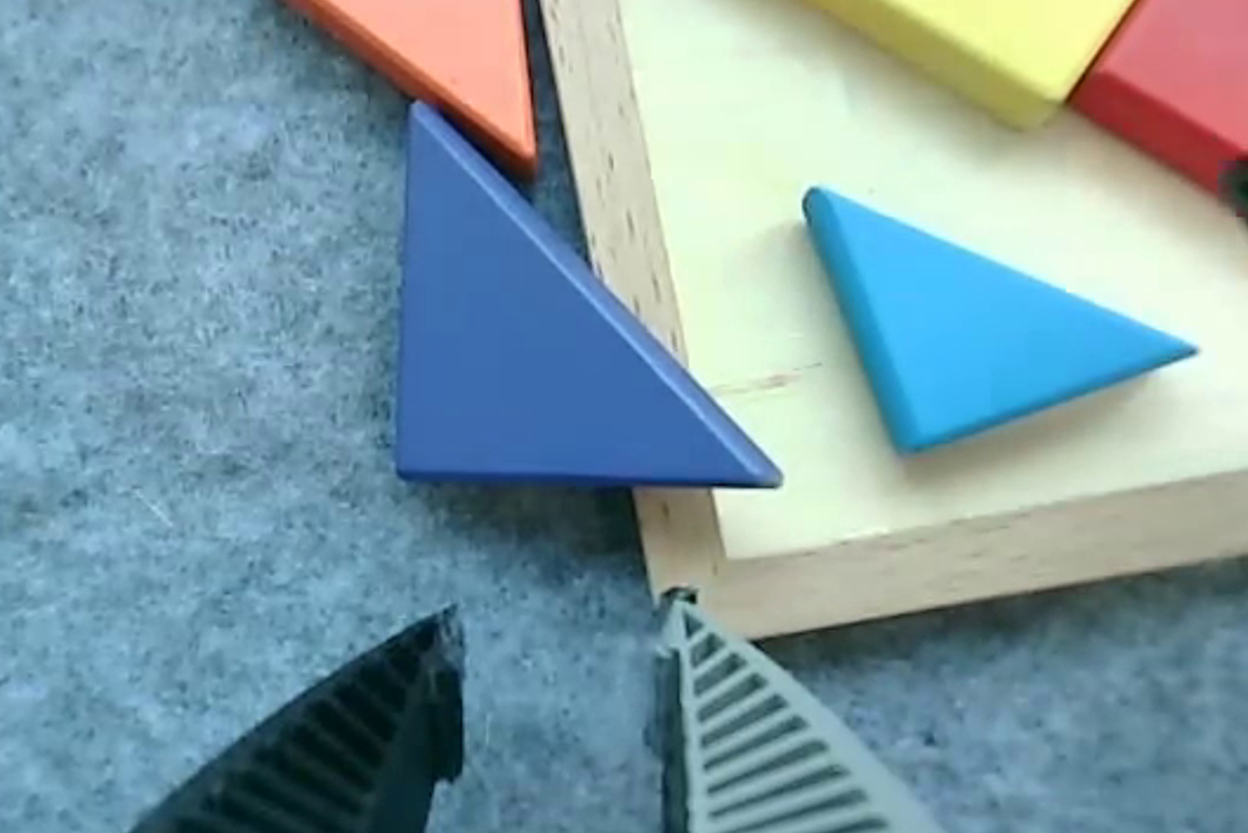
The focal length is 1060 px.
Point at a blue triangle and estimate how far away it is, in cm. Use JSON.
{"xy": [975, 345], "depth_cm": 12.3}
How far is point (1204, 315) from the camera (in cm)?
12.9
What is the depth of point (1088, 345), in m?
0.122
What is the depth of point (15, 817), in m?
0.139
